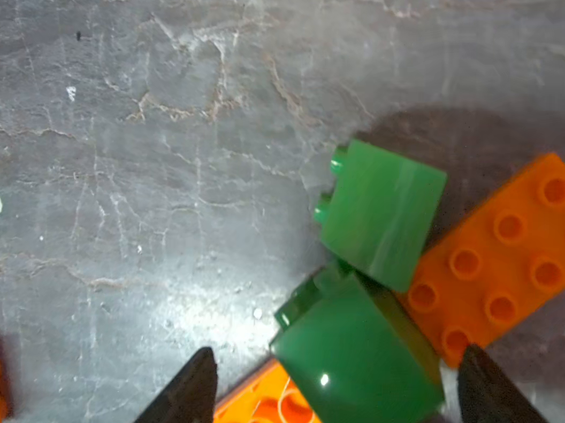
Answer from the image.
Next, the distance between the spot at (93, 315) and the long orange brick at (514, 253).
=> 0.161 m
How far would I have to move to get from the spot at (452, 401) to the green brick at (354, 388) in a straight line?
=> 0.048 m
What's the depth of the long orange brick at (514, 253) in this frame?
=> 0.102 m
